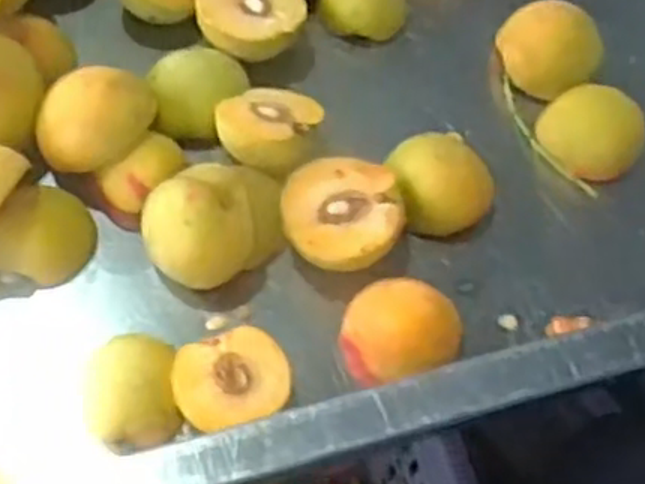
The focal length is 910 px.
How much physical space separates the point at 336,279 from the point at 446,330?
69mm

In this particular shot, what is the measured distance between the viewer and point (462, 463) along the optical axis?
22.64 inches

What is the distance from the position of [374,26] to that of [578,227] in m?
0.179

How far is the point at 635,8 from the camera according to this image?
0.636m

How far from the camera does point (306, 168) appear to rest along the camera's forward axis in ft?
1.657

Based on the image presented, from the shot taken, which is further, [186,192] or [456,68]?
[456,68]

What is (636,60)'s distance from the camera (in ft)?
1.980

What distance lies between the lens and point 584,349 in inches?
17.03

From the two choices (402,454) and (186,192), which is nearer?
(186,192)

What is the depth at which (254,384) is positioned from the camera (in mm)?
440

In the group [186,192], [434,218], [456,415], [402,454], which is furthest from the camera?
[402,454]

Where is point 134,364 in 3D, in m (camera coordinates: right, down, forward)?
(-0.090, 0.059, 0.432)

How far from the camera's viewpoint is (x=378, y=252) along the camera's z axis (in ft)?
1.556

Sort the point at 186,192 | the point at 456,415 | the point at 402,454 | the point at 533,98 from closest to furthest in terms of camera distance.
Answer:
the point at 456,415 < the point at 186,192 < the point at 533,98 < the point at 402,454

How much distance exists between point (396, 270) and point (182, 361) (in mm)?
137

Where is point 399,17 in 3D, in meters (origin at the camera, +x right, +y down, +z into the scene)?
(0.050, -0.145, 0.593)

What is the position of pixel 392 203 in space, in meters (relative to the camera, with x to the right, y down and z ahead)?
(0.037, -0.021, 0.485)

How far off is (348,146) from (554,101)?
0.128m

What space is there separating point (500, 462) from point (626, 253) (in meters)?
0.229

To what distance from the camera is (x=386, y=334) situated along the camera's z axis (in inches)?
17.87

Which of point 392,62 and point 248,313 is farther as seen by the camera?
point 392,62

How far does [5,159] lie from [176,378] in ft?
0.473

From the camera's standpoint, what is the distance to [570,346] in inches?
17.03
